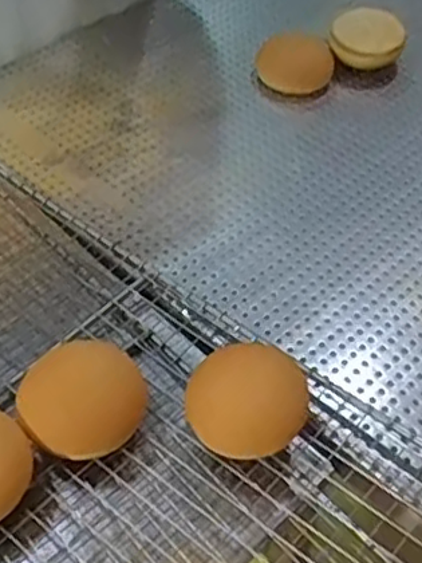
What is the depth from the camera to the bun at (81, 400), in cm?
62.1
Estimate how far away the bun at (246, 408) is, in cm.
61.7
